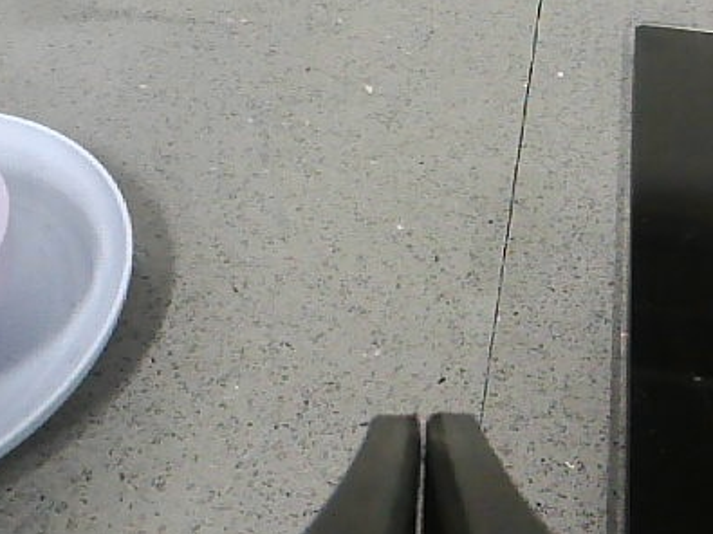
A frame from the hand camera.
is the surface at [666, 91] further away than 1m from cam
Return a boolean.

False

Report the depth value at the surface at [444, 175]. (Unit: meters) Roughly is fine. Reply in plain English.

The z-distance from the camera to the surface at [444, 175] is 0.45m.

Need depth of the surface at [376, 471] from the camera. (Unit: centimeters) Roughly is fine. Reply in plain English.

From where the picture was taken, the surface at [376, 471] is about 10cm away.

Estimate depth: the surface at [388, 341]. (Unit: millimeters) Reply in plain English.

The camera is separated from the surface at [388, 341] by 385mm.

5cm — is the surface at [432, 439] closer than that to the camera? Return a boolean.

False

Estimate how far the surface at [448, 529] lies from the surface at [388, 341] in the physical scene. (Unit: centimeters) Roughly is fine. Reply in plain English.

The distance separating the surface at [388, 341] and the surface at [448, 529] is roughly 30cm.

